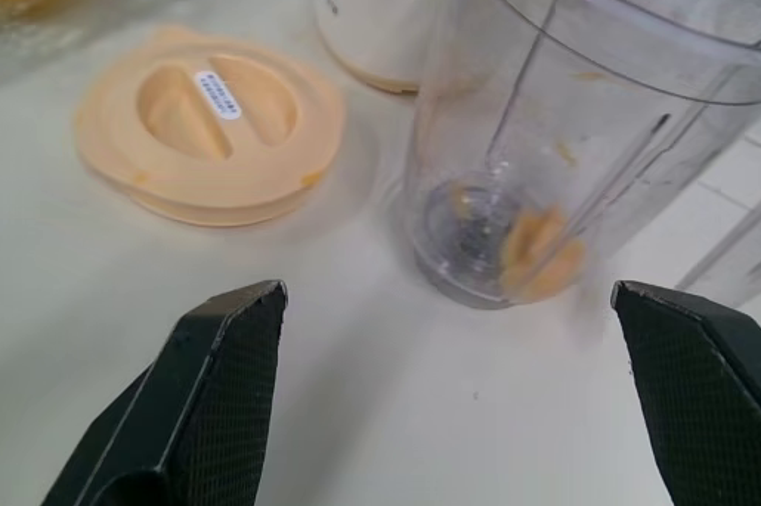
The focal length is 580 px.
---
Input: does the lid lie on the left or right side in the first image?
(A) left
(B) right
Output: A
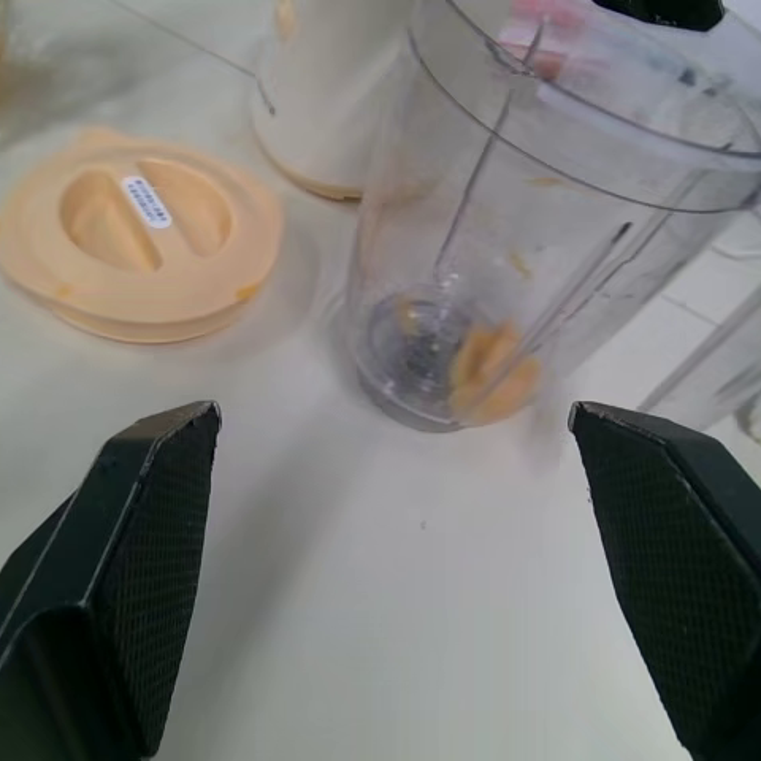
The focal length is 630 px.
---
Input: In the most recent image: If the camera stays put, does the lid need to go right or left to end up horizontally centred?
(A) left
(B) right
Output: B
